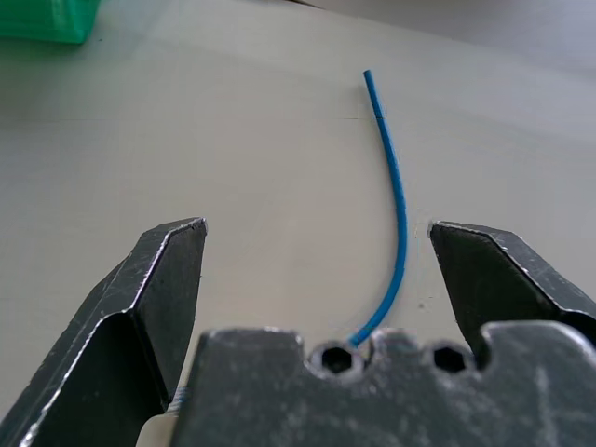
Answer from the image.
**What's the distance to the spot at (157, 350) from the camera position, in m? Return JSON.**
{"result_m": 0.064}

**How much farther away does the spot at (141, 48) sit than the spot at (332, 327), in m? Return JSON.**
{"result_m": 0.077}

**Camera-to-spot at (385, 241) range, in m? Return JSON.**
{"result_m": 0.173}

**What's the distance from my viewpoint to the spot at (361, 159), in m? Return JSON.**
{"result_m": 0.197}

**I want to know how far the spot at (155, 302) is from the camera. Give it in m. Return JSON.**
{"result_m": 0.065}

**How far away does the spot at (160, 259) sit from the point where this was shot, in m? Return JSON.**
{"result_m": 0.068}

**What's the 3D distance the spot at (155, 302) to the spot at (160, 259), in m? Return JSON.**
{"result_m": 0.008}

